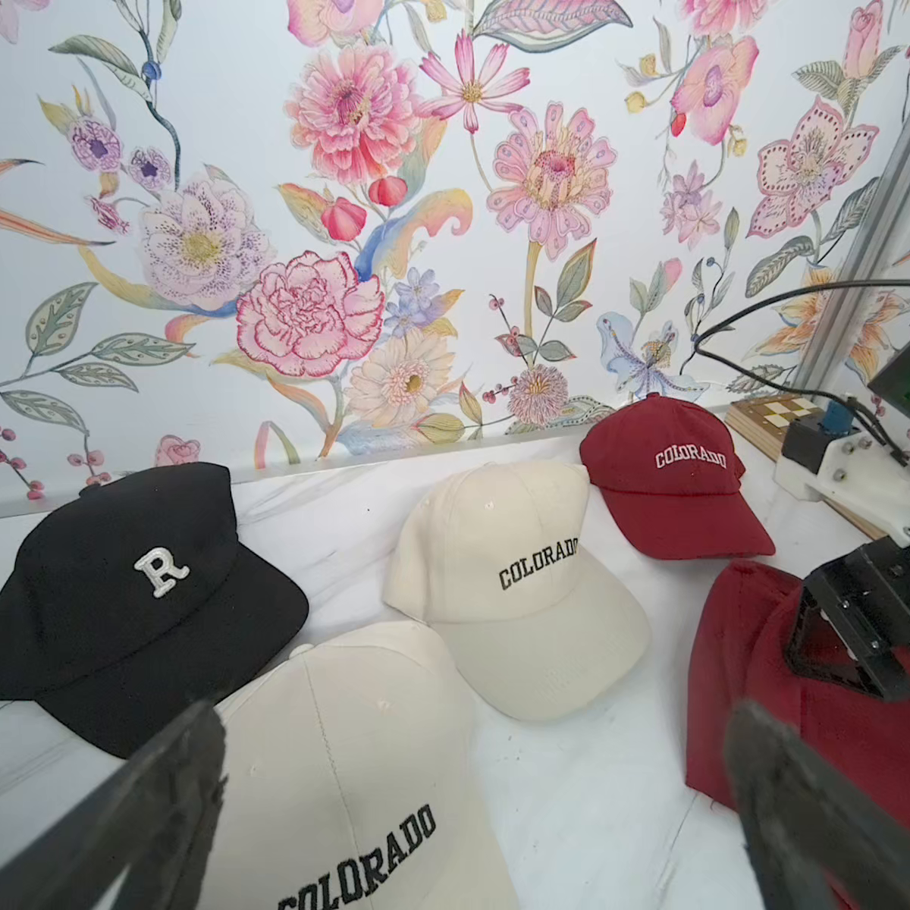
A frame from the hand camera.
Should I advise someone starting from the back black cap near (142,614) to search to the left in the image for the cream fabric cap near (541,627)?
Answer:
no
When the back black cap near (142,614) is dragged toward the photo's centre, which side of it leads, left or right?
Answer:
right
